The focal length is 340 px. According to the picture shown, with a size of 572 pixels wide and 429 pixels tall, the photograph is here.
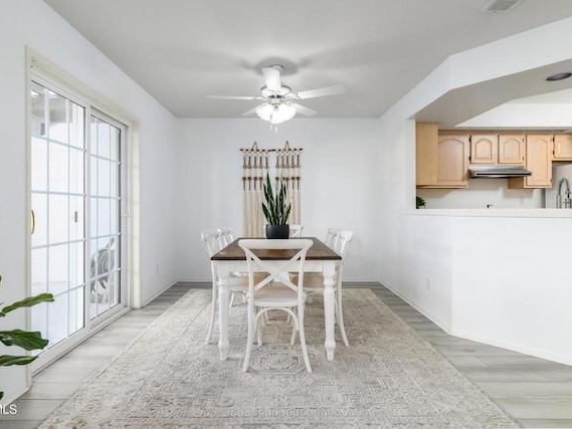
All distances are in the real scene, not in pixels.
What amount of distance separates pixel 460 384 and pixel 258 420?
1.26m

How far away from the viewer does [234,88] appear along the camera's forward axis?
3827 mm

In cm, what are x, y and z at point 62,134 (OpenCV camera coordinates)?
(-174, -63, 268)

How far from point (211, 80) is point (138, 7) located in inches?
51.5

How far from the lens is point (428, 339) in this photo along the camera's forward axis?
2825 mm

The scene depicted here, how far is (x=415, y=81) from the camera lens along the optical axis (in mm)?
3630

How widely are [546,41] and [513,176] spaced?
2.48 metres

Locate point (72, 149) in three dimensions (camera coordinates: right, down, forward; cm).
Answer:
(-175, -54, 282)

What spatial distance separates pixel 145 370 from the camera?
230 cm

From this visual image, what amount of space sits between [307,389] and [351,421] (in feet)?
1.22

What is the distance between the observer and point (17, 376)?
2.03 meters

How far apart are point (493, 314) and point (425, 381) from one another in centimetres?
104

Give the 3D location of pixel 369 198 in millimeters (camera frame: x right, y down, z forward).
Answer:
(1273, -244, 5074)

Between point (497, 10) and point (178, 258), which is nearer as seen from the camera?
point (497, 10)

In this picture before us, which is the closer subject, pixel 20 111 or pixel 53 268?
pixel 20 111

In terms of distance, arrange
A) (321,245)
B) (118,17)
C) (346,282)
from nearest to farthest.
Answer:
(118,17), (321,245), (346,282)

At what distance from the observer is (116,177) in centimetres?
365

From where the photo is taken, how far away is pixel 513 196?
5.02 m

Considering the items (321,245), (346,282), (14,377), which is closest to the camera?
(14,377)

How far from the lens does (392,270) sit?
15.1 feet

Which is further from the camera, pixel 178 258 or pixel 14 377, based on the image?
pixel 178 258

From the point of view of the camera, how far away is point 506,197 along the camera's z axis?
16.5 ft

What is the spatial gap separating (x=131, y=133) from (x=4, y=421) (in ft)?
9.28
